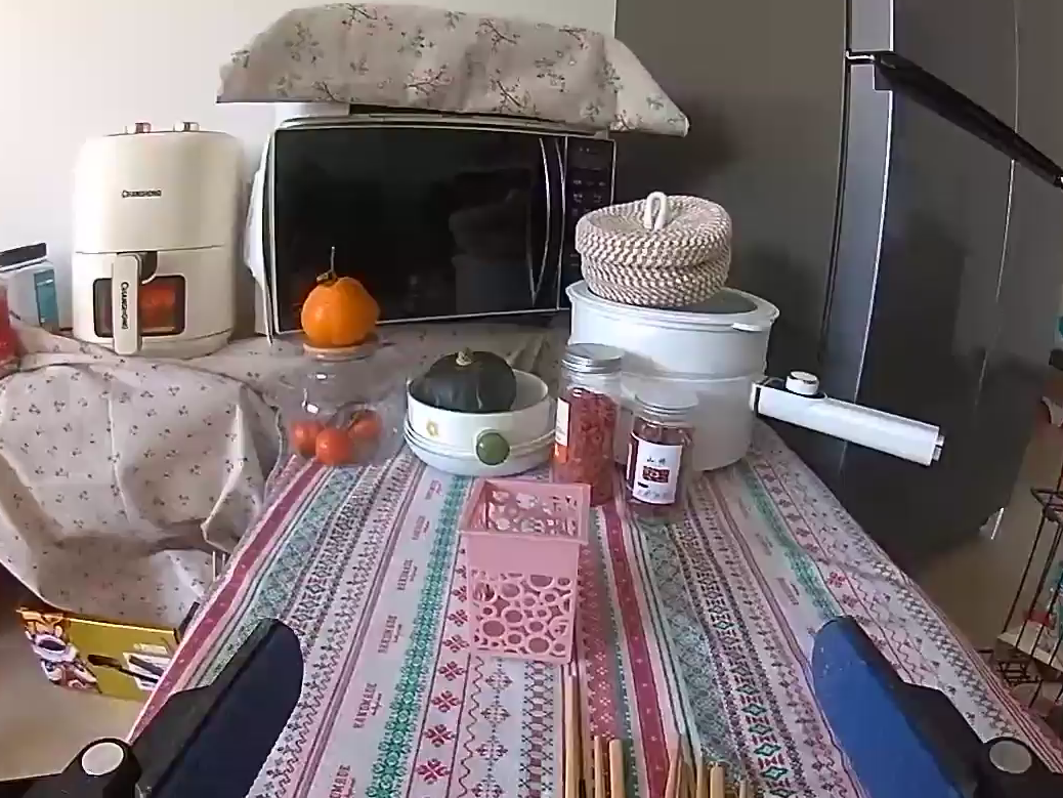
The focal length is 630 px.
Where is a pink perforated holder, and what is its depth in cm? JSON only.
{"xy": [523, 533], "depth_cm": 37.2}
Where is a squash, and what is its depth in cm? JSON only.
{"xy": [467, 380], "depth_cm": 64.4}
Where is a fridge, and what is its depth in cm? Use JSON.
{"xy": [870, 66], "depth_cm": 59.8}
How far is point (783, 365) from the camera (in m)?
0.830
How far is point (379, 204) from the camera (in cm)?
68.8
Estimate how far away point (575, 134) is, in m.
0.762
